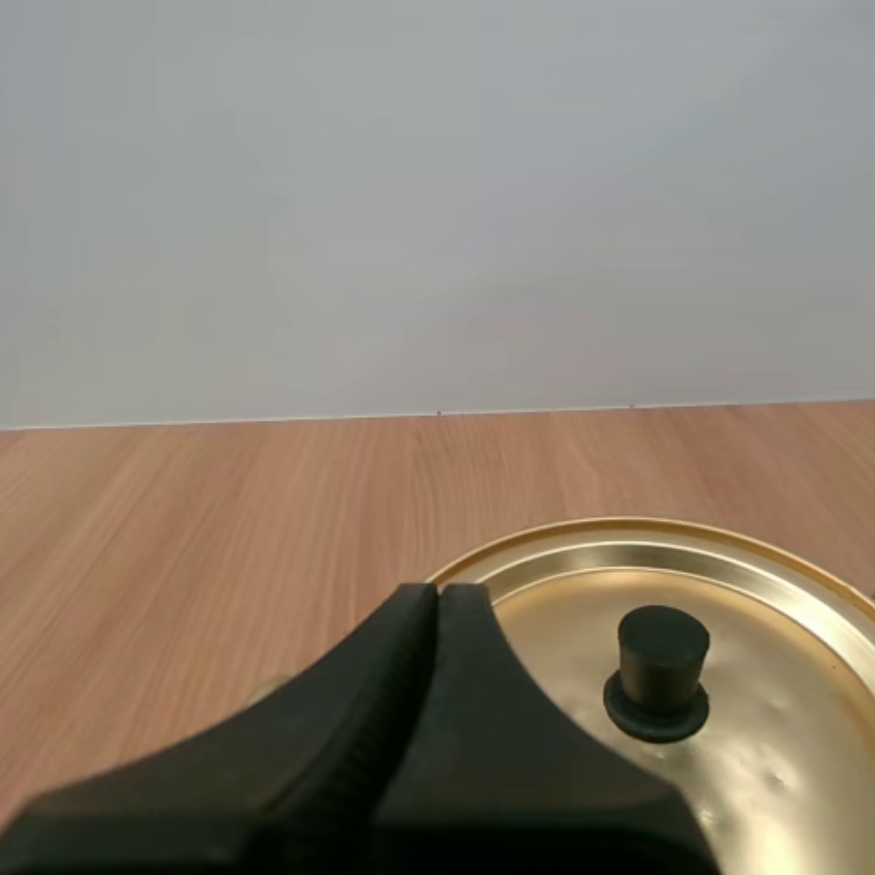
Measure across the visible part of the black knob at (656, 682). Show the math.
Actual span ≈ 3.3 cm
Edge pixels: (656, 606), (656, 742)
Apparent span = 742 − 606 = 136 px
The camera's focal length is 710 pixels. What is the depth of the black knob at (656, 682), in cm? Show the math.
Distance = focal length × actual span / apparent span = 710 × 3.3 / 136 = 17.2 cm
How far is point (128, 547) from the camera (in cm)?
37.2
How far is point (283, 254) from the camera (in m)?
0.437
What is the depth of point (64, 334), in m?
0.452
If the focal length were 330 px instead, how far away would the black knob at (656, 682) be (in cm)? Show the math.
Distance = focal length × actual span / apparent span = 330 × 3.3 / 136 = 8.0 cm
